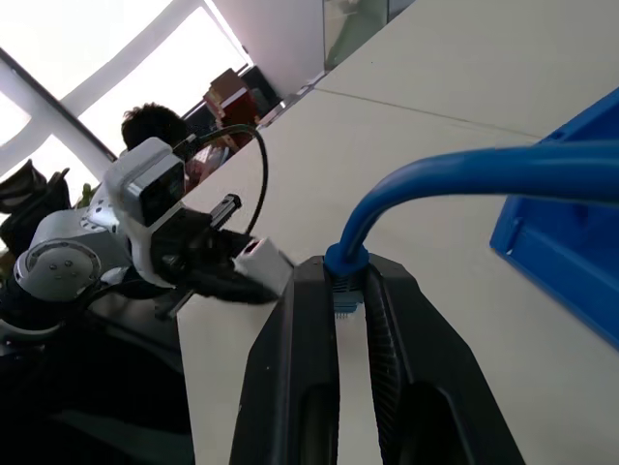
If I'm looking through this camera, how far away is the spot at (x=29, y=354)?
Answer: Roughly 34.3 centimetres.
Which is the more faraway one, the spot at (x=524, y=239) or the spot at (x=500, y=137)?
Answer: The spot at (x=500, y=137).
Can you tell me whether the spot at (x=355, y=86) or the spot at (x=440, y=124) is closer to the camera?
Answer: The spot at (x=440, y=124).
